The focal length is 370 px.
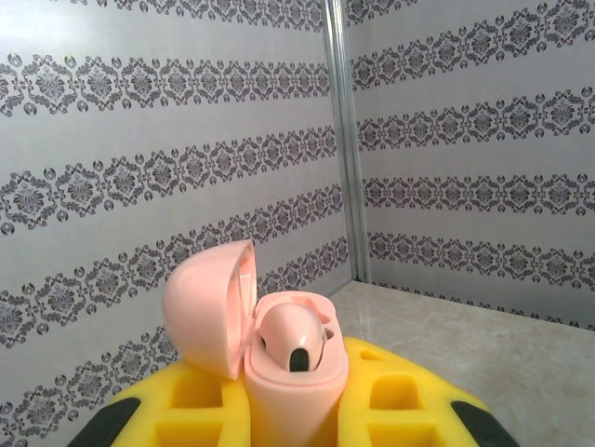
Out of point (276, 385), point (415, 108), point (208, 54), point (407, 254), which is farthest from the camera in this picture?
point (407, 254)

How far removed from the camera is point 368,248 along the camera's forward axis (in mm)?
922

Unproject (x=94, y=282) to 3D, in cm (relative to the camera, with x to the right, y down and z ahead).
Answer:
(-27.5, 7.8, 50.8)

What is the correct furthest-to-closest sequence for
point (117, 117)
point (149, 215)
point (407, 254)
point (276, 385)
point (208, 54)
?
point (407, 254) > point (208, 54) > point (149, 215) > point (117, 117) > point (276, 385)

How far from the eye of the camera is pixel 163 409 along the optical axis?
0.061 m

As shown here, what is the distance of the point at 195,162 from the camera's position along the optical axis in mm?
608

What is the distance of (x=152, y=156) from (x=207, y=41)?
0.729 ft

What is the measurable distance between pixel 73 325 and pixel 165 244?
0.168m

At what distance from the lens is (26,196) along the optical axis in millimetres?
445

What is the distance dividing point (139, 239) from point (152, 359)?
0.630 feet

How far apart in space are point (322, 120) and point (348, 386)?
2.646ft

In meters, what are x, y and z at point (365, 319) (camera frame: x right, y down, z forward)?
(0.144, 0.180, 0.708)

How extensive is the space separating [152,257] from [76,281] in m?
0.110

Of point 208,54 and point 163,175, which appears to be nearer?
point 163,175

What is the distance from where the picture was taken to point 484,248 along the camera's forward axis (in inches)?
28.53

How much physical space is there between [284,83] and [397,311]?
50.8cm

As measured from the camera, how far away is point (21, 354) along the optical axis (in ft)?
1.482

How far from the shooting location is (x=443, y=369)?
0.541m

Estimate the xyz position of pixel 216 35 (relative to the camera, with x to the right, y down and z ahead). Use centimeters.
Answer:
(-12.8, -32.3, 61.7)

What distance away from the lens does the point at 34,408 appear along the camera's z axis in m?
0.465

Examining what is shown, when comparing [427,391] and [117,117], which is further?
[117,117]

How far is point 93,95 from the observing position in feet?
1.609
